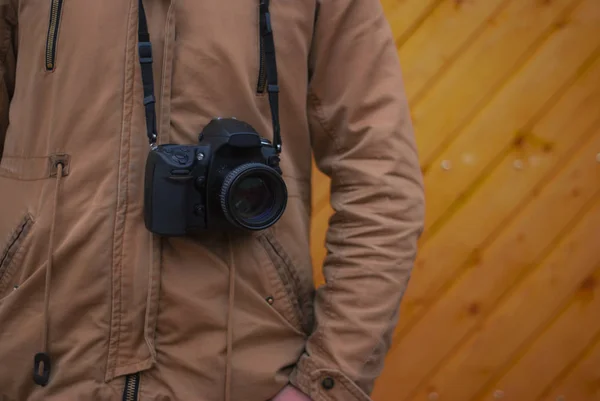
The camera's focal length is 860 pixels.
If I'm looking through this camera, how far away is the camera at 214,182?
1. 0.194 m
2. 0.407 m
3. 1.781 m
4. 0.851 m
4.
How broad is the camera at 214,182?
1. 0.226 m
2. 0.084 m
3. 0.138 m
3.
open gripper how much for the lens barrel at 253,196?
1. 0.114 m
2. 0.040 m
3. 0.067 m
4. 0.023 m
3.
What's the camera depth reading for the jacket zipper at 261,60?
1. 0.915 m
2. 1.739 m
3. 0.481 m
1.
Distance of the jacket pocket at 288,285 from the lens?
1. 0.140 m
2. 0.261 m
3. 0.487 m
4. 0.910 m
4.
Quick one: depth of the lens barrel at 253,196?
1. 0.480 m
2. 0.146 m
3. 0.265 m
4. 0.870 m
4.
